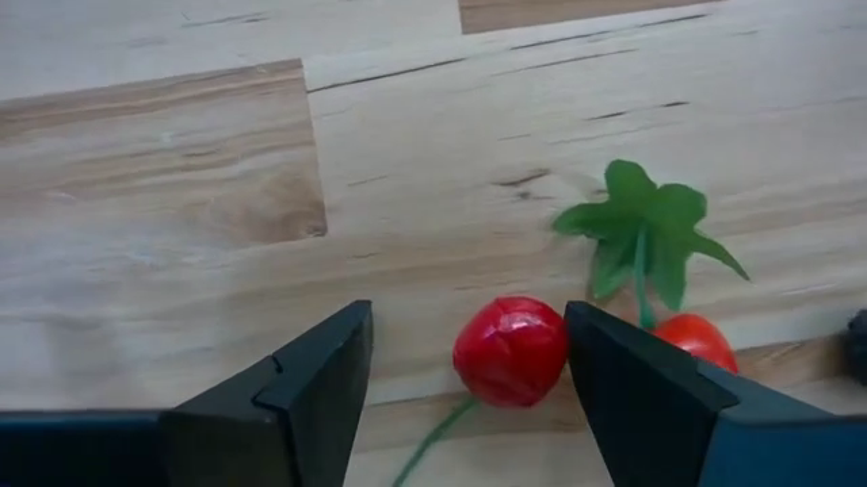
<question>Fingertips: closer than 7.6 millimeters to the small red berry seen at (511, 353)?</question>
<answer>no</answer>
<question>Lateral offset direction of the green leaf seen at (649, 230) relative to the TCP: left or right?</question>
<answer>Right, as far as I can tell.</answer>
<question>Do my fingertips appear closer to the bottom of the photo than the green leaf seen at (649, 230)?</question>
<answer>Yes.</answer>
